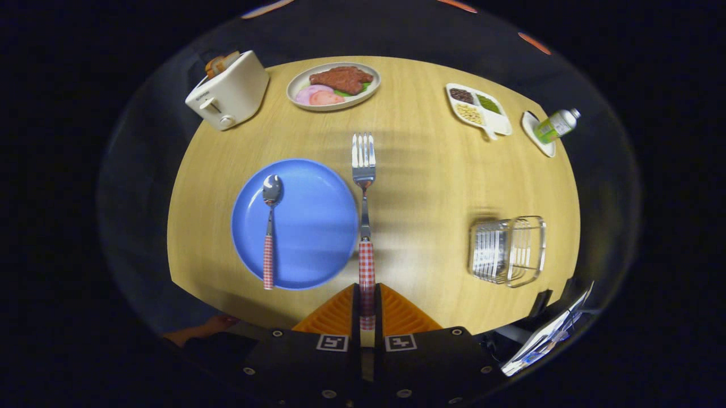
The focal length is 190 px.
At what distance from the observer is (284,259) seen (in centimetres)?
25.1

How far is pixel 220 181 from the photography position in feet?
0.93

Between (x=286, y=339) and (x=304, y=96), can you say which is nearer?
(x=286, y=339)

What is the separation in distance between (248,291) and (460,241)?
14.76 inches

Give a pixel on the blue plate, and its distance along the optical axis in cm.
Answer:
[311, 221], 26.3 cm

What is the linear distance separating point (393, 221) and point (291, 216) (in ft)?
0.50

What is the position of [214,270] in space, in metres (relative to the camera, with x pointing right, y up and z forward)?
(-0.300, -0.133, 0.253)

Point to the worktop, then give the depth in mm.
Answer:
[430,186], 279 mm

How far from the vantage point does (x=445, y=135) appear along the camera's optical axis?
0.30 metres

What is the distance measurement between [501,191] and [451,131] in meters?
0.16

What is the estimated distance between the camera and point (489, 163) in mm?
286

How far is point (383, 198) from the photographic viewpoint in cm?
27.6

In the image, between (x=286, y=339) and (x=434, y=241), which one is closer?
(x=286, y=339)

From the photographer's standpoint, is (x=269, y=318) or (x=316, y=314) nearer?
(x=316, y=314)

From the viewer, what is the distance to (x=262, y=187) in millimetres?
265

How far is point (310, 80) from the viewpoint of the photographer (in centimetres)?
30.1

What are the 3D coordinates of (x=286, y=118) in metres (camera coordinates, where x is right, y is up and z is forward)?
(-0.165, 0.216, 0.308)

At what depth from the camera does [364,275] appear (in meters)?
0.14

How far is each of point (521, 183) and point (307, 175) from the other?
40.6 cm
